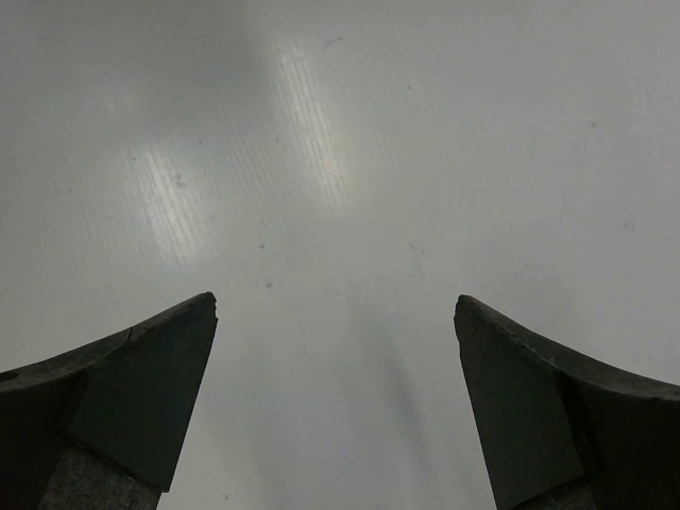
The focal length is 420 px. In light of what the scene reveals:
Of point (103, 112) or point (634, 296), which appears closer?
point (103, 112)

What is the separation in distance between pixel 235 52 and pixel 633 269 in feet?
1.124

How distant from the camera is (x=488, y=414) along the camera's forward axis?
4.49 inches

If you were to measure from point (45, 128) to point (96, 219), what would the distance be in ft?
0.243

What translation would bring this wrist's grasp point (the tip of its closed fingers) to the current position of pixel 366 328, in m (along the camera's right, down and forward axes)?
(0.018, 0.037, 0.158)

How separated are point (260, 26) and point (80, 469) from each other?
30.6 cm

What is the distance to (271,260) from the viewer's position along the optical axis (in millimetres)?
303

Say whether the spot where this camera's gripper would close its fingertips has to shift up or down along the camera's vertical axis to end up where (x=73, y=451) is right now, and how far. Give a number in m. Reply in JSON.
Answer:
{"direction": "down", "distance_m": 0.018}

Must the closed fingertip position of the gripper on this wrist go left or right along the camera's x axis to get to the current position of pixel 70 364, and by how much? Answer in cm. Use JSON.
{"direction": "left", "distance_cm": 5.1}

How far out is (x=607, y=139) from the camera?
0.318m

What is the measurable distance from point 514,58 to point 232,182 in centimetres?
23.2

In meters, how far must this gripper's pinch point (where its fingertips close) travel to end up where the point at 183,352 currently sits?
0.052

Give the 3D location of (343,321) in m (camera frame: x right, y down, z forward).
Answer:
(-0.003, 0.050, 0.306)

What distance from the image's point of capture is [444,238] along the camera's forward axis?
0.311 m

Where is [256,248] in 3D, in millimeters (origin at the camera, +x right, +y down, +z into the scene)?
(-66, -3, 302)

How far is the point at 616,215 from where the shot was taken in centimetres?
31.9

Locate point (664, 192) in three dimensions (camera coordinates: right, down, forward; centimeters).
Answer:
(24.6, -4.7, 32.1)

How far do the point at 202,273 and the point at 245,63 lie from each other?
0.512 feet

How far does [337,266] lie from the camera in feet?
1.003

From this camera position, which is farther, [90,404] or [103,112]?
[103,112]

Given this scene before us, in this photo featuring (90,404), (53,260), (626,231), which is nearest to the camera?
(90,404)

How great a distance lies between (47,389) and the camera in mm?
69

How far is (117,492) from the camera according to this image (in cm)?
8.9

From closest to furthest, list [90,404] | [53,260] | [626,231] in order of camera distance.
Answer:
1. [90,404]
2. [53,260]
3. [626,231]

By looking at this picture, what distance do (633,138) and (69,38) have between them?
426 millimetres

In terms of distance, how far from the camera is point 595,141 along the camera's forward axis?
318 millimetres
